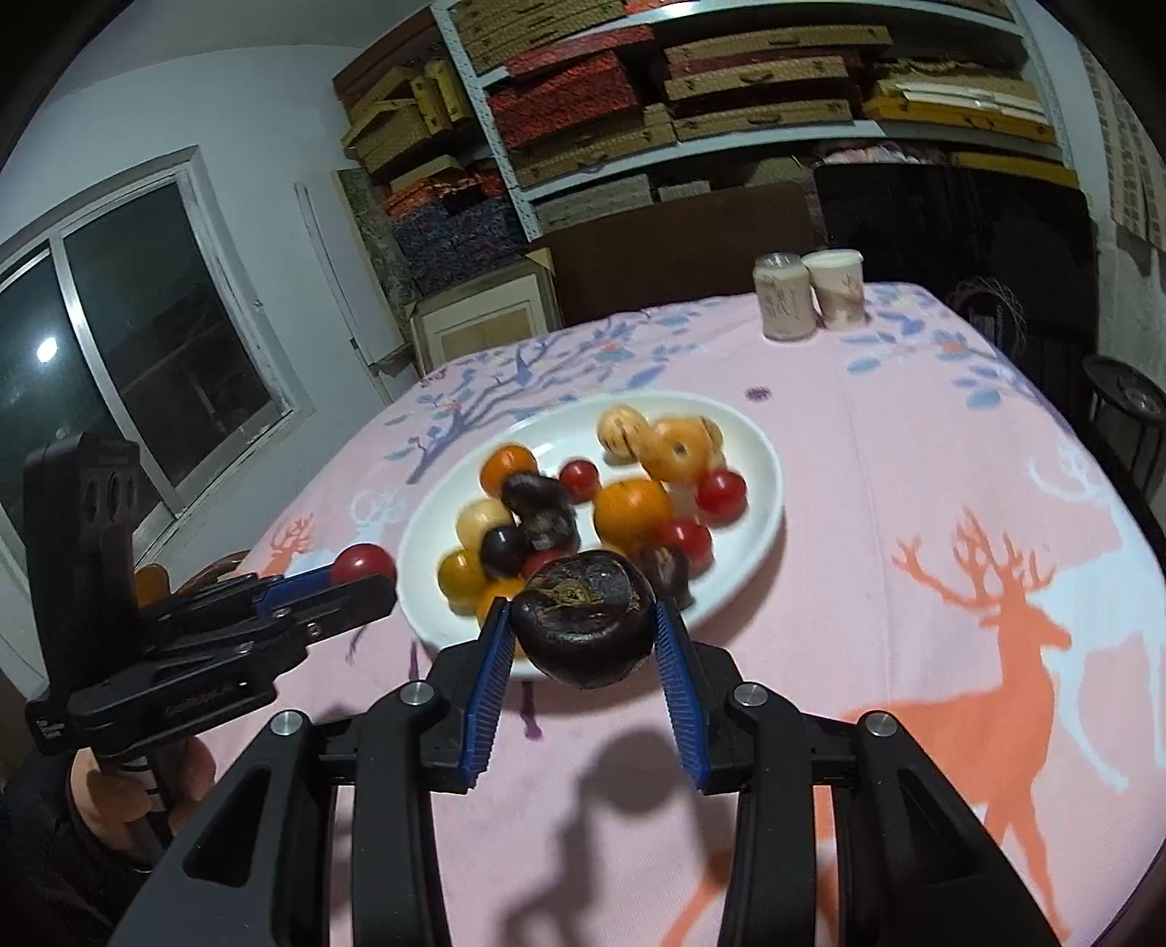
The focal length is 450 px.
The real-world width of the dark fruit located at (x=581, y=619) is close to 3.8cm.
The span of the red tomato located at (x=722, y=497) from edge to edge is 3.0cm.
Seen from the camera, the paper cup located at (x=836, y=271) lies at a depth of 38.5cm.
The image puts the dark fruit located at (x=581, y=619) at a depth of 11.1cm.
